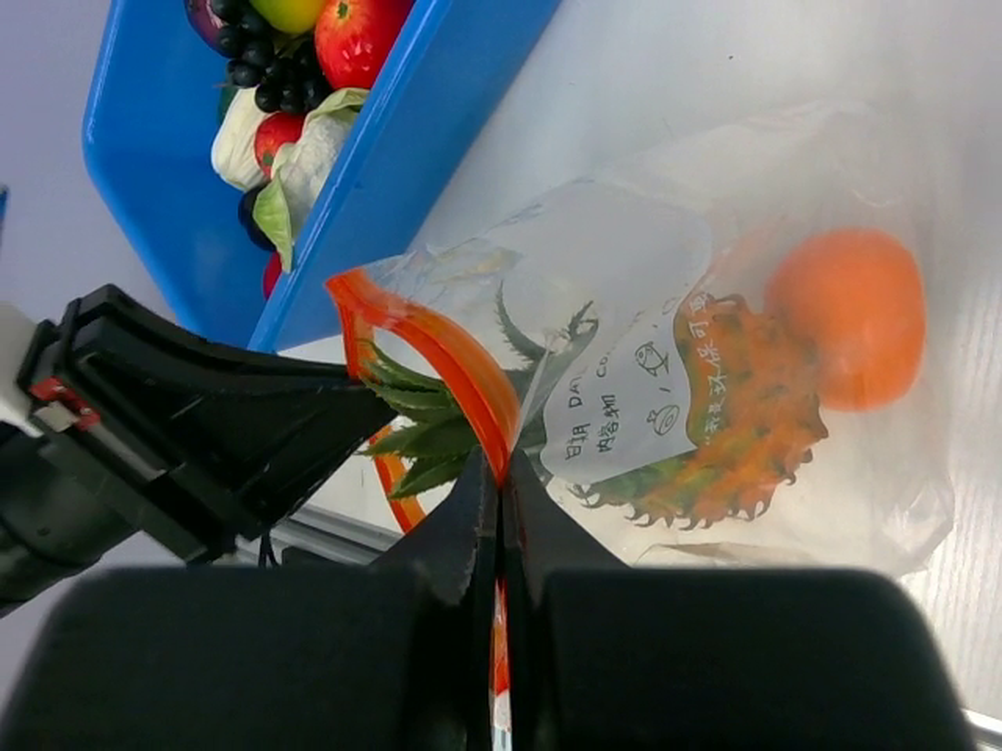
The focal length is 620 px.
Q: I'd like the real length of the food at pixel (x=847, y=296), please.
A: 90 millimeters.
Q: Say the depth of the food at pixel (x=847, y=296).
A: 303 millimeters.
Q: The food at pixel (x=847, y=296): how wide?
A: 60 millimeters.
